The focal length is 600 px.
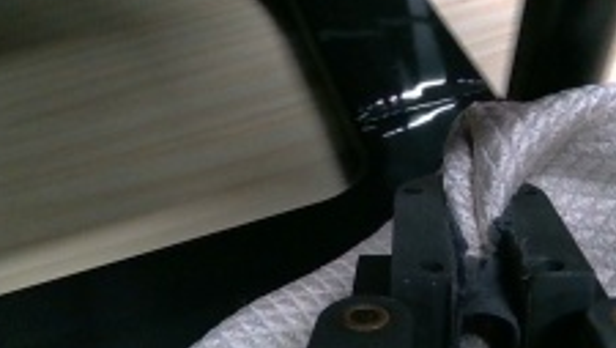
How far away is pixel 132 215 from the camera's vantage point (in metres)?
0.15

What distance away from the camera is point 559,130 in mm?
94

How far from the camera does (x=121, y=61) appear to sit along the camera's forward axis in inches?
7.51

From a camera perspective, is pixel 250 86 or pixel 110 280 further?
pixel 250 86

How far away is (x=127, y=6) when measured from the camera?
0.21 meters

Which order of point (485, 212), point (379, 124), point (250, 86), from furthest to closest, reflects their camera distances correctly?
point (250, 86) → point (379, 124) → point (485, 212)

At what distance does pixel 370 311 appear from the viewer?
0.07 metres

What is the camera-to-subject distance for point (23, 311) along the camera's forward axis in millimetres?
135

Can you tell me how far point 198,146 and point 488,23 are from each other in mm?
98

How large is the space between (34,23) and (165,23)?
42 mm

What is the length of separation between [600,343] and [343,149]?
3.98 inches

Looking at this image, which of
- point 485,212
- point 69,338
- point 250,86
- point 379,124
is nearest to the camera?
point 485,212

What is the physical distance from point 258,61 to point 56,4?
77 millimetres

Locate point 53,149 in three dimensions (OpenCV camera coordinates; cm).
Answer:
(-6.5, -0.6, 16.9)

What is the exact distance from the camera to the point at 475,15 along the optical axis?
19.0 centimetres

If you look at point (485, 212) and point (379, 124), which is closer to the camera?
point (485, 212)

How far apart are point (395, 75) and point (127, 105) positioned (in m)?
0.07

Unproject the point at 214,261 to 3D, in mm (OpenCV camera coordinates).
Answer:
(-20, 20, 137)

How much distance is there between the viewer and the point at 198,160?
160 millimetres

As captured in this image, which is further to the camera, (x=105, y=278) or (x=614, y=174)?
(x=105, y=278)

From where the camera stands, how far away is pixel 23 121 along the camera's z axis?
0.18 m

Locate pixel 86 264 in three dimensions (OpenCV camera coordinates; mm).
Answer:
(-49, 21, 143)

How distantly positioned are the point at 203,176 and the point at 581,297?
0.11 meters
